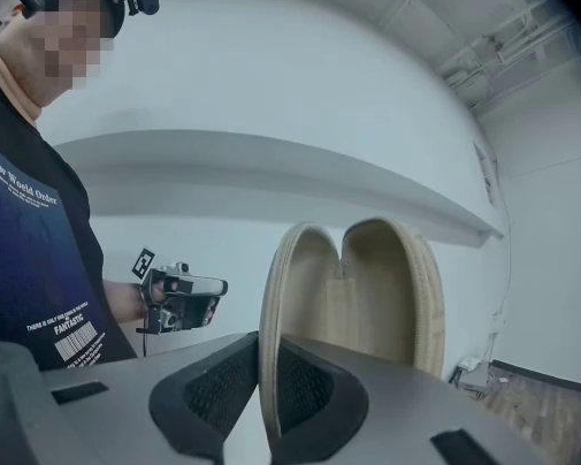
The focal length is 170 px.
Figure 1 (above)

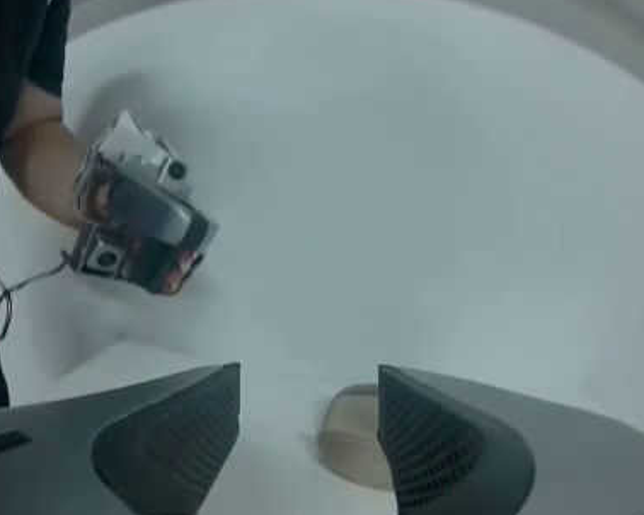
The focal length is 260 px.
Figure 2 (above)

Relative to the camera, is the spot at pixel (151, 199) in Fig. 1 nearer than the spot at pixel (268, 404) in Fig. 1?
No

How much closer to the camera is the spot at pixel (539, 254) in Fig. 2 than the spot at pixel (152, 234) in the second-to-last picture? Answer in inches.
2.8 inches

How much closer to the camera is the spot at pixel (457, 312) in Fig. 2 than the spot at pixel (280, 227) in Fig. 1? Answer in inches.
7.7 inches

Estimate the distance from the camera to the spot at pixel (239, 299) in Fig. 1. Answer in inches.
Approximately 18.3 inches

